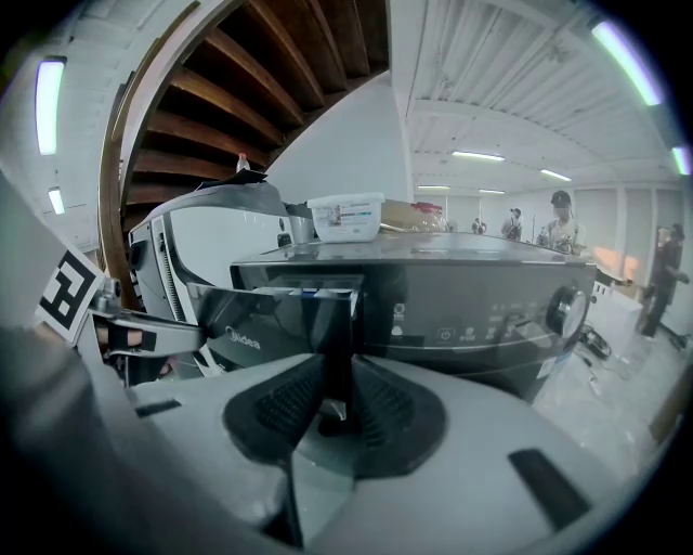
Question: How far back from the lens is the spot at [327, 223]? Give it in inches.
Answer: 13.5in, roughly.

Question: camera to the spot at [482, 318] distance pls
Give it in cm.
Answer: It's 13.1cm away.

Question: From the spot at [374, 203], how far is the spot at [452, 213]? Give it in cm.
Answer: Straight line: 544.1cm.

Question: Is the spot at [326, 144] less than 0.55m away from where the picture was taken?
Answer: Nope.

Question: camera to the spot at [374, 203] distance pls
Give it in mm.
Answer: It's 297mm away.

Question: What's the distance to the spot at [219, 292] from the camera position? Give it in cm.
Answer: Approximately 13.0cm.

